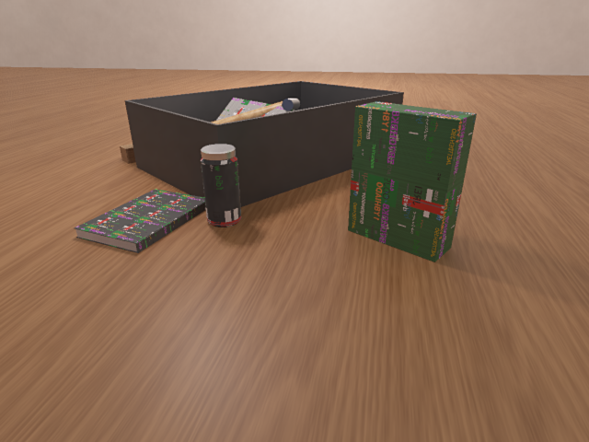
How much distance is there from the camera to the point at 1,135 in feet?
4.467

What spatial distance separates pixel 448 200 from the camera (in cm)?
56.6

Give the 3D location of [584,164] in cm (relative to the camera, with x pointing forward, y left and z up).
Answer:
(104.2, -76.7, 15.0)

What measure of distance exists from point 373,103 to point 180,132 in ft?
1.300

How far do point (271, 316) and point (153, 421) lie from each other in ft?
0.581

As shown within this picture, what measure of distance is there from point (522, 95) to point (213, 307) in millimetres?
2296

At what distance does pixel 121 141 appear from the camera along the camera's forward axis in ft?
4.216

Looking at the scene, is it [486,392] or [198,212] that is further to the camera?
[198,212]

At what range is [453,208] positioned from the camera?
592 millimetres

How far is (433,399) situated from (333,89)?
1.035 metres

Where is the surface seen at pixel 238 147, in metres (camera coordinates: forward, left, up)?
(0.746, 0.105, 0.138)

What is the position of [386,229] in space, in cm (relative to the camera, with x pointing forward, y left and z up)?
(64.1, -15.0, -1.4)

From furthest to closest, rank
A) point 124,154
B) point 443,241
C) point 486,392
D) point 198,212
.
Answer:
1. point 124,154
2. point 198,212
3. point 443,241
4. point 486,392

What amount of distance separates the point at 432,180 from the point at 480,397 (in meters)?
0.291

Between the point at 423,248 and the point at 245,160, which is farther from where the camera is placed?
the point at 245,160

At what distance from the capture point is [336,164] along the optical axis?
0.965 m

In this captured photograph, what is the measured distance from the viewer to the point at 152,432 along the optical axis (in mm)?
348

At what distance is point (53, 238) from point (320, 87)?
0.899 meters

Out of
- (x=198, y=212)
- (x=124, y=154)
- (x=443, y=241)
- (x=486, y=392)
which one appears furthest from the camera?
(x=124, y=154)

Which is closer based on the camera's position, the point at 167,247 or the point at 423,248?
the point at 423,248

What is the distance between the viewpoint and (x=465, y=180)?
936 millimetres

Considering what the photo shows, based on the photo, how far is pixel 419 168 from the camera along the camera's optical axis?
0.569m

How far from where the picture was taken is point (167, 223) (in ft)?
2.258
